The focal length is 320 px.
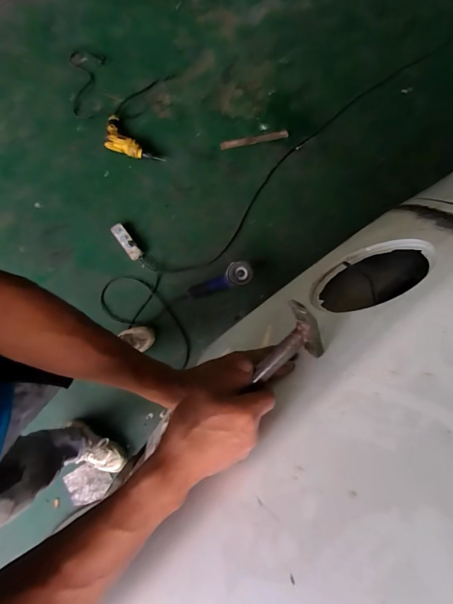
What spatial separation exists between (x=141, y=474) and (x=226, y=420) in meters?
0.08

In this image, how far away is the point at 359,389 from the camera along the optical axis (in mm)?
338

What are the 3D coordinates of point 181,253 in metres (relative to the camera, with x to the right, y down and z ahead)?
(-0.197, -0.213, 1.414)

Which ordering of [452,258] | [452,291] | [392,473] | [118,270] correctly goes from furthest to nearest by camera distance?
[118,270] > [452,258] > [452,291] > [392,473]

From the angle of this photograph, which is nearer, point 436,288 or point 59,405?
point 436,288

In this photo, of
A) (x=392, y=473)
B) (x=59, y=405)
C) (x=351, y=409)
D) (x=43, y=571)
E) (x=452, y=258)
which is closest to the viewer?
(x=43, y=571)

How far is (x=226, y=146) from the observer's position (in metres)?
1.56

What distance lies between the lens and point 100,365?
39.3cm

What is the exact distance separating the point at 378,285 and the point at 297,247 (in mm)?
909

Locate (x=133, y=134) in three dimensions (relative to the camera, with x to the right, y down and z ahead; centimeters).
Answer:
(-46.7, -84.1, 162.6)

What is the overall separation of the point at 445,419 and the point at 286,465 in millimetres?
150

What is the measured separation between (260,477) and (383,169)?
1504 millimetres

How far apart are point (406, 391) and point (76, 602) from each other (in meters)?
0.33

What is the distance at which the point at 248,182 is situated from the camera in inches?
59.95

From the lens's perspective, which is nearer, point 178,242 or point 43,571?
point 43,571

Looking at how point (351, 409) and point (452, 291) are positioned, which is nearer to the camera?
point (351, 409)

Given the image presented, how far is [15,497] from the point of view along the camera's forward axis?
0.62 m

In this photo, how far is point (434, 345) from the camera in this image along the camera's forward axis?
0.34 metres

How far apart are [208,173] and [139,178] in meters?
0.32

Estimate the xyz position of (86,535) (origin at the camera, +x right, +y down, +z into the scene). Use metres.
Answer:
(-0.110, 0.183, 0.254)

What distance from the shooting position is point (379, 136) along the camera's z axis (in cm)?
145.4

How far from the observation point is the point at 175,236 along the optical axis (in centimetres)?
142.8

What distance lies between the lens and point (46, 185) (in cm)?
148.0
